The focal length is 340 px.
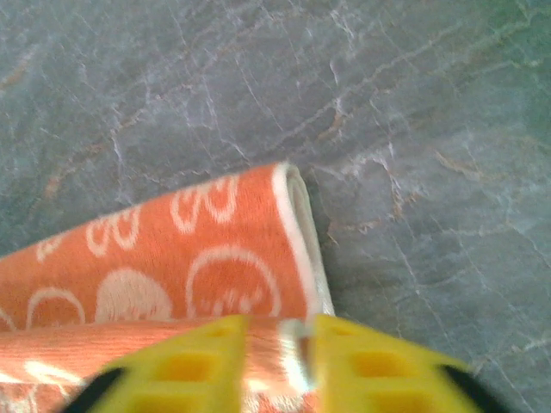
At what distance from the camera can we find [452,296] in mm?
131

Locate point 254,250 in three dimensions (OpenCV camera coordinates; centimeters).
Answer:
(-1.0, 1.9, 13.4)

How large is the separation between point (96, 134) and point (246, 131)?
107 millimetres

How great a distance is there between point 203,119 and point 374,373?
15.1 centimetres

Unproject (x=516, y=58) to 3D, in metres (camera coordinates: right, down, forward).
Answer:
(0.092, -0.057, 0.130)

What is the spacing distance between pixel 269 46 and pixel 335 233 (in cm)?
10.0

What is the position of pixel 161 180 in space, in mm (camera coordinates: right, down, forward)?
(-66, -13, 190)

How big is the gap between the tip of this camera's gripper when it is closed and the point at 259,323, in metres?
0.008

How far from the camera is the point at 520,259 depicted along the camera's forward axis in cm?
12.4

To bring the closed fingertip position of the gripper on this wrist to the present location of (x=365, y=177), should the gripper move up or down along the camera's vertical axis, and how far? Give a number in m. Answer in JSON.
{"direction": "up", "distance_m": 0.047}

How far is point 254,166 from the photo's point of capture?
16.8 cm

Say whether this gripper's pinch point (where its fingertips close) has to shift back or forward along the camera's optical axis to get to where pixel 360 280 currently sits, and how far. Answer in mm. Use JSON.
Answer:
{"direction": "forward", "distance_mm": 51}

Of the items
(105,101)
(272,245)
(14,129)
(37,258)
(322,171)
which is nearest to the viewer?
(272,245)

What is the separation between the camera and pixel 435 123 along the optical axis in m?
0.139

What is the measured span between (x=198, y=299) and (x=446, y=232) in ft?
0.351

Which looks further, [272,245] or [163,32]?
[163,32]

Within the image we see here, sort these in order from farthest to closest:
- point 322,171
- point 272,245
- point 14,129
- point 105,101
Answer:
point 14,129
point 105,101
point 322,171
point 272,245

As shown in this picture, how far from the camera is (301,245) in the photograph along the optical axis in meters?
0.124

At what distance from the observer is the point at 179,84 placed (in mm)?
191

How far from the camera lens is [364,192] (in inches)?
5.79

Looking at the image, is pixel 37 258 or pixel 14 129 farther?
pixel 14 129

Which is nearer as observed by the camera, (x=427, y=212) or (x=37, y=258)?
(x=427, y=212)

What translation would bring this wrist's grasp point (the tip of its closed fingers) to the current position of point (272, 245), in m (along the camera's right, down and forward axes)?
(-0.003, -0.019, 0.036)

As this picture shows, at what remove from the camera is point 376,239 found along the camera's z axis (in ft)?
0.471

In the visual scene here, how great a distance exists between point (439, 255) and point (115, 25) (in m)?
0.231

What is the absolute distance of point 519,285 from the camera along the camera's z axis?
0.123 metres

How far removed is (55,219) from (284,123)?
168mm
